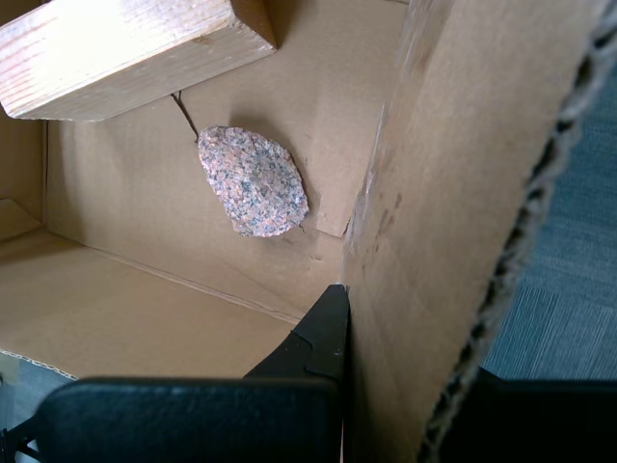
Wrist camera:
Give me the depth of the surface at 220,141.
8.0 in
